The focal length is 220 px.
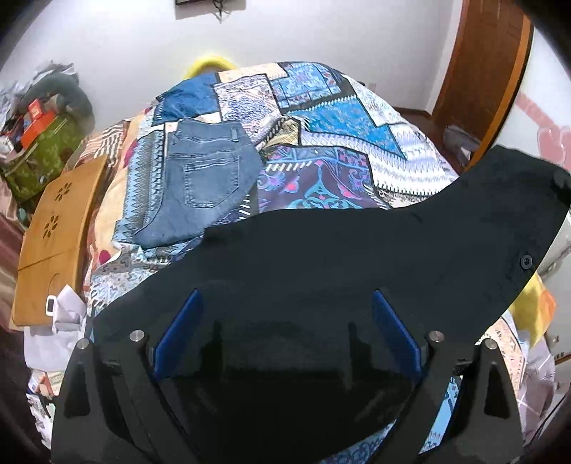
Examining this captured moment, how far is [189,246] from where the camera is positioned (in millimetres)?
286

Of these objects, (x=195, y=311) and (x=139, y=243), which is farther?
(x=139, y=243)

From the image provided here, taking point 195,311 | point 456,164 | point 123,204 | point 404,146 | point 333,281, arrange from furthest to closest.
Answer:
point 456,164, point 404,146, point 123,204, point 333,281, point 195,311

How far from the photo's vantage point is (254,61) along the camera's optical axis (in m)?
1.10

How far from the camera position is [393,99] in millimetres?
1627

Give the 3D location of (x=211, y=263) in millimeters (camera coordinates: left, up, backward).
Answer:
(78, -34, -217)

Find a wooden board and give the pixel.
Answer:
[53, 232]

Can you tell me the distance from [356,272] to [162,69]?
4.922 feet

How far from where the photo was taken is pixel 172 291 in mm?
201

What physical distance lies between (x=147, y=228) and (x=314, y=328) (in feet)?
1.02

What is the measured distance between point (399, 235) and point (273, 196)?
6.39 inches

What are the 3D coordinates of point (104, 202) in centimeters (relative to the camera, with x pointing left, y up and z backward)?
(39.6, 6.1, -35.1)

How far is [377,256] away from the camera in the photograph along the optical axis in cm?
19.6

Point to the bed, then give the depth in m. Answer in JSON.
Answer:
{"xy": [339, 142], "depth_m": 0.354}

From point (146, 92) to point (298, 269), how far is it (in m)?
1.51

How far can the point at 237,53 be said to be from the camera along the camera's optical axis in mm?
1014

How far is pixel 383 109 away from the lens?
491 millimetres

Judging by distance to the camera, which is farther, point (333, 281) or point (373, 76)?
point (373, 76)

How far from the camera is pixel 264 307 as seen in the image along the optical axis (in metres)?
0.17
